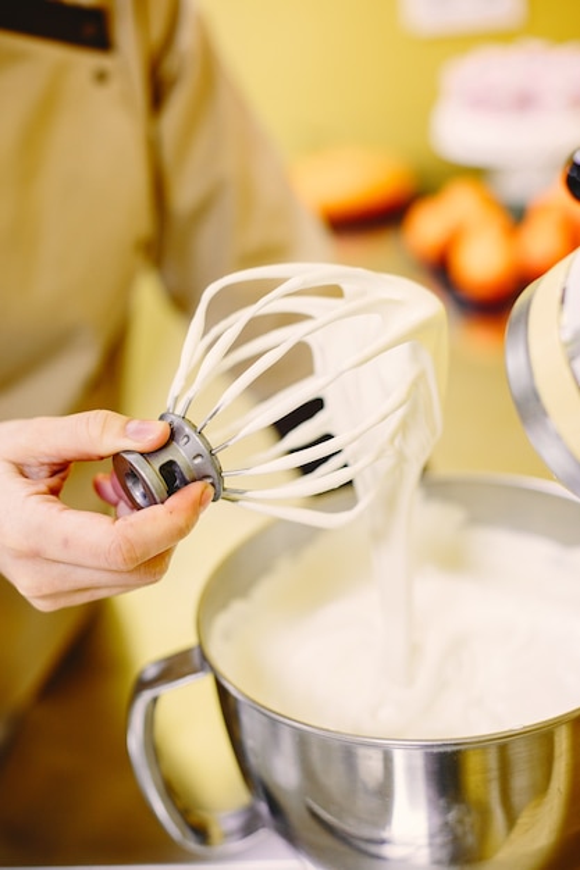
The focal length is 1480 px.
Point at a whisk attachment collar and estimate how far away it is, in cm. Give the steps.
Location: (168, 466)
Endpoints: (120, 484), (212, 450)
Span in the image = sqrt((212 - 120)^2 + (484 - 450)^2) = 98 px
Actual span ≈ 4.2 cm
Distance = focal length * actual span / span in the image = 1480 * 4.2 / 98 = 63.4 cm
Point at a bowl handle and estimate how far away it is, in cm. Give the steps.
Location: (152, 774)
Endpoints: (146, 666), (213, 855)
Span in the image = sqrt((213 - 146)^2 + (855 - 666)^2) = 201 px
Actual span ≈ 9.9 cm
Distance = focal length * actual span / span in the image = 1480 * 9.9 / 201 = 72.9 cm
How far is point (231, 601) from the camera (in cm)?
79.6
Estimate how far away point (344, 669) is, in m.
0.78
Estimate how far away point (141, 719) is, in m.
0.72
